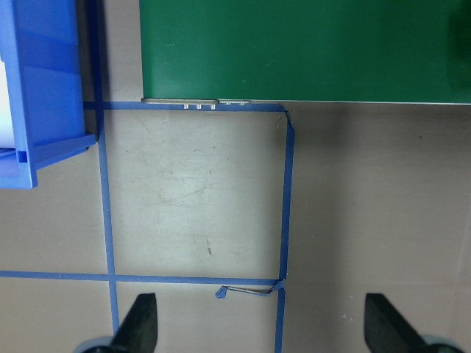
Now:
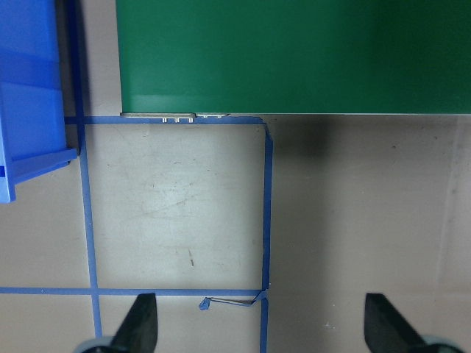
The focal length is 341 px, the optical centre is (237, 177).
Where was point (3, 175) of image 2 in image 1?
[25, 160]
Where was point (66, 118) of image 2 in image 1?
[85, 102]
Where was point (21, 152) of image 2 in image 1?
[42, 137]
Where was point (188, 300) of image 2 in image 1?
[205, 288]
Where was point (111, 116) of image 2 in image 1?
[131, 101]
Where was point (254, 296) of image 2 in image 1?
[271, 286]
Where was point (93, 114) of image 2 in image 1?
[112, 99]
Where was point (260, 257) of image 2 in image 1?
[278, 246]
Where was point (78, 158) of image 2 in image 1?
[96, 144]
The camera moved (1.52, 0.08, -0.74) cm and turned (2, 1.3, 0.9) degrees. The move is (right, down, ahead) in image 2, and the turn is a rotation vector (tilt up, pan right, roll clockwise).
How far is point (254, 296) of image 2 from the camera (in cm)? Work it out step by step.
In image 1: (271, 286)
Lens distortion: small
Corrected for the turn = (271, 286) rotated by (-2, -1.3, -0.9) degrees = (265, 299)
Parallax in x = 265 − 254 = 11 px
Pixels from centre = 265 − 237 = 28 px
Depth = (focal length × move right − pixels from centre × move ahead) / parallax = (341 × 1.52 − 28 × (-0.74)) / 11 = (518.32 − (-20.72)) / 11 = 539.04 / 11 = 49.0 cm
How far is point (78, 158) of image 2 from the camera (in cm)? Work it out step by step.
In image 1: (96, 144)
Lens distortion: small
Corrected for the turn = (96, 144) rotated by (-2, -1.3, -0.9) degrees = (87, 158)
Parallax in x = 87 − 78 = 9 px, too small to triangulate
Depth by eye ≈ 44.5 cm
